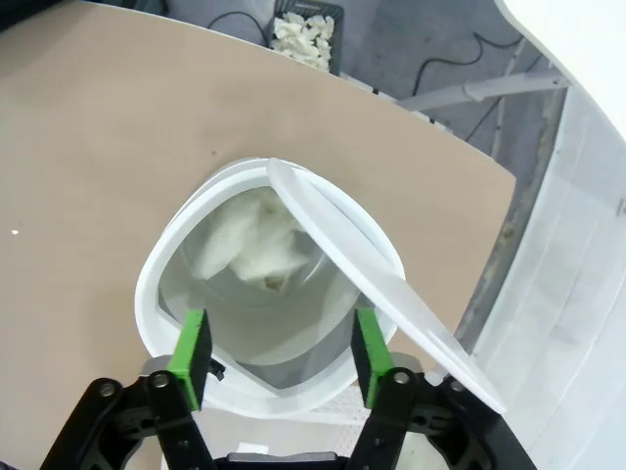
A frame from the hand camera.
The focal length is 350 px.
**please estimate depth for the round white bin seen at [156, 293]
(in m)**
0.165 m, roughly.

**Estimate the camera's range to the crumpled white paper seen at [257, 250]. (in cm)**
Roughly 24.4 cm from the viewpoint.

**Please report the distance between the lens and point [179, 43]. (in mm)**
It's 242 mm away.

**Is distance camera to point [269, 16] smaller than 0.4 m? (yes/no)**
no

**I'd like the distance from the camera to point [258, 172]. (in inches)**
6.1 in, roughly.

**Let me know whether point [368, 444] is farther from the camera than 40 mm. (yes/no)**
yes

